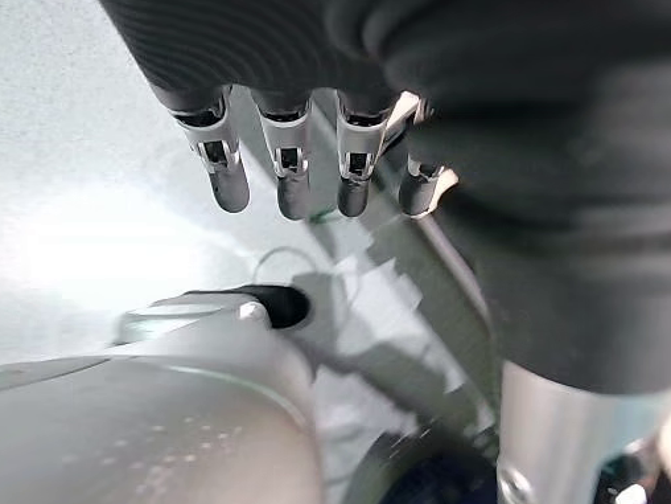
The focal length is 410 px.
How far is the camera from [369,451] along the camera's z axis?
63.8 centimetres

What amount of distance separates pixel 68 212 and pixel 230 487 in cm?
59.1

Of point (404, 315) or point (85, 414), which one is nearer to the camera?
point (85, 414)

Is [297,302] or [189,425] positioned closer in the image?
[189,425]

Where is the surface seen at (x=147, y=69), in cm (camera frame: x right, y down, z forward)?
(-4.0, -3.8, 9.2)

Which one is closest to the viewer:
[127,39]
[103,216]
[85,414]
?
[127,39]

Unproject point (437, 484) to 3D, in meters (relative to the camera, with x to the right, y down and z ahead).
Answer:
(0.146, 0.333, 0.562)

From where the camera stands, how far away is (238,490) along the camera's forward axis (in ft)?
0.358

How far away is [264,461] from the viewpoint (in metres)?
0.131

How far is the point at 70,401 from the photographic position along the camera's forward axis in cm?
12.3

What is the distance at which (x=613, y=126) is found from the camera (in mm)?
46

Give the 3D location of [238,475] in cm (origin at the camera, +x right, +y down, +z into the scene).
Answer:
(-2.9, 6.6, 11.5)

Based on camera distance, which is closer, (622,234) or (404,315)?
(622,234)

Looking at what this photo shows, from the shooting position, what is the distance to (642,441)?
6.4cm

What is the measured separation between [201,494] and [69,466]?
0.031m

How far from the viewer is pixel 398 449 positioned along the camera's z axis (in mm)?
650

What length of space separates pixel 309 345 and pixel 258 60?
1.903 feet

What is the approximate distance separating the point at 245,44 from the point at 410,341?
2.080 ft

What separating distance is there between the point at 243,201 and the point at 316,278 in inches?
18.39

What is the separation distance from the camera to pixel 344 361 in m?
0.641

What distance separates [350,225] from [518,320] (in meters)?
0.601

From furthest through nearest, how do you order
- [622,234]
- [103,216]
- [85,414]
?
[103,216]
[85,414]
[622,234]

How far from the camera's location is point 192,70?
0.088 metres
